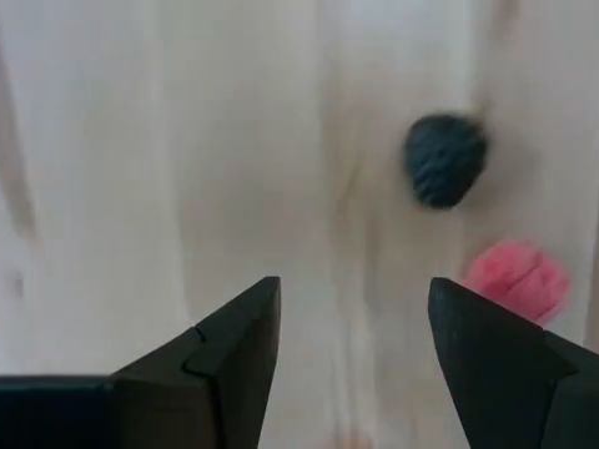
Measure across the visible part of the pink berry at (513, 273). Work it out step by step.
True size ≈ 2.8 cm
Endpoints: (479, 256), (564, 300)
Size in the image = √((564 - 479)² + (300 - 256)²) = 96 px
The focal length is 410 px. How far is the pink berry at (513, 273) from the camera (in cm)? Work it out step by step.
Distance = focal length × true size / size in the image = 410 × 2.8 / 96 = 12.0 cm
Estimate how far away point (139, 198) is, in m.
0.124
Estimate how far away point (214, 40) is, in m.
0.114
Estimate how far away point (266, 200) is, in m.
0.125
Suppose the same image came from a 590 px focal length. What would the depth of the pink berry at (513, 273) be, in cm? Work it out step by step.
Distance = focal length × true size / size in the image = 590 × 2.8 / 96 = 17.2 cm
